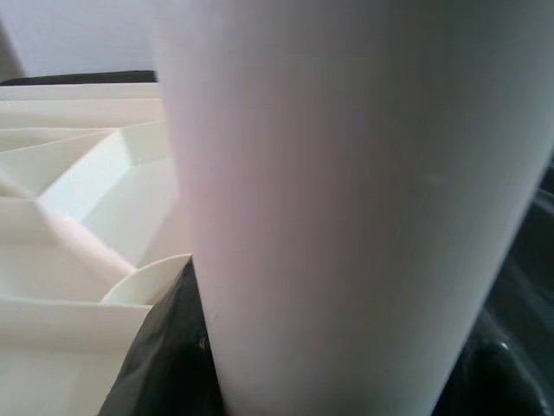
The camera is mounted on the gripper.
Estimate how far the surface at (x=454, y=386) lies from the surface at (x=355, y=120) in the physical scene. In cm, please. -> 5 centimetres
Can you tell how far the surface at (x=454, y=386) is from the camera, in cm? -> 6 centimetres
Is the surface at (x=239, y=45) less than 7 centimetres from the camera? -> yes
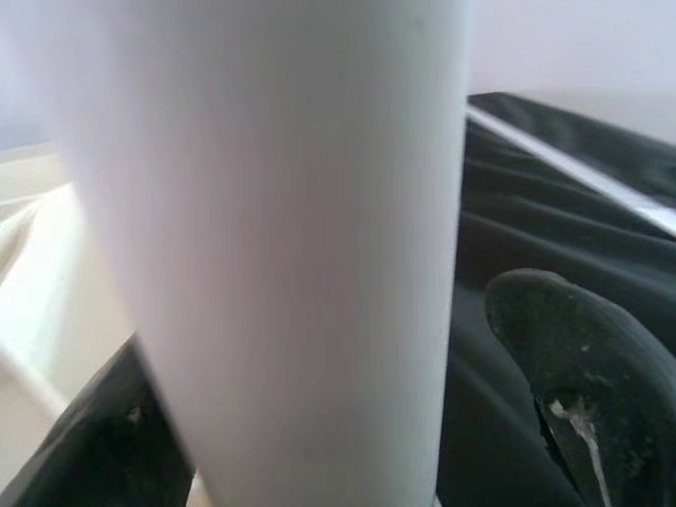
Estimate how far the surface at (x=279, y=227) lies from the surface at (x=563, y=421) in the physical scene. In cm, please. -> 6 centimetres
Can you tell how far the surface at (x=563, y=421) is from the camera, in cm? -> 7 centimetres
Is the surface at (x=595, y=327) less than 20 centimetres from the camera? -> yes
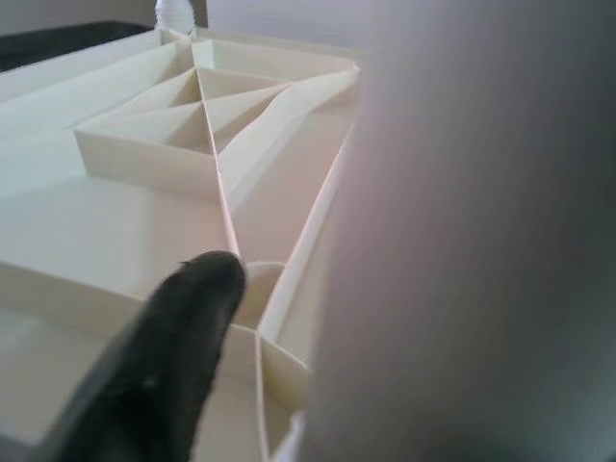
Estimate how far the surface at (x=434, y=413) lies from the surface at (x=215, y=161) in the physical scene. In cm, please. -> 14 centimetres
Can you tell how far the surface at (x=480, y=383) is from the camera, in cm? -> 8 centimetres
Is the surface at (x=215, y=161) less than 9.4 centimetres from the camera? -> no
